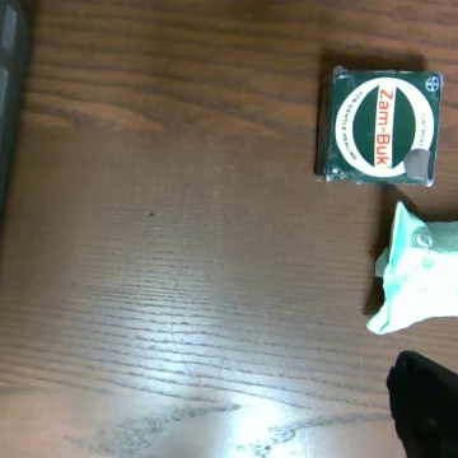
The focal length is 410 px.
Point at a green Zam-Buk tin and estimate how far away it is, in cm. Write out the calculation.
Position in the image: (379, 118)
Opposite edges: (376, 182), (382, 72)
Size in the image = √((382 - 376)² + (182 - 72)²) = 110 px
True size ≈ 6.1 cm
Depth = focal length · true size / size in the image = 410 · 6.1 / 110 = 22.7 cm
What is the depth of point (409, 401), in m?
0.083
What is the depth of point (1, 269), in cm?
28.2
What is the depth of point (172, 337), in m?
0.279
